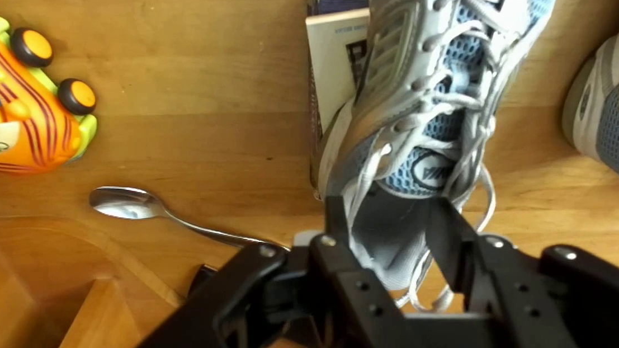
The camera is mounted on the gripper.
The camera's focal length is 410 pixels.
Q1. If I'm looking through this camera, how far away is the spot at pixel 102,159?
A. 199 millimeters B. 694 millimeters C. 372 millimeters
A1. C.

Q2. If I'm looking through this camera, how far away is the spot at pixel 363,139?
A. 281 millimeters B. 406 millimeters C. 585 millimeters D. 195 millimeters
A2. D.

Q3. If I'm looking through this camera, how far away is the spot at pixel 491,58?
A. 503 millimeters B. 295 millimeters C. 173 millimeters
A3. C.

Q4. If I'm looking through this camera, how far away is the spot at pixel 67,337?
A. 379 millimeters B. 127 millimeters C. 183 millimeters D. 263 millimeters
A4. A.

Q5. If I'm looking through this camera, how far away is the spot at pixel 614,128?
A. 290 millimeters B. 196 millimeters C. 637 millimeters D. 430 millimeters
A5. A.

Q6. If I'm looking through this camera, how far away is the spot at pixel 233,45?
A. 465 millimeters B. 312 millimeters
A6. B.

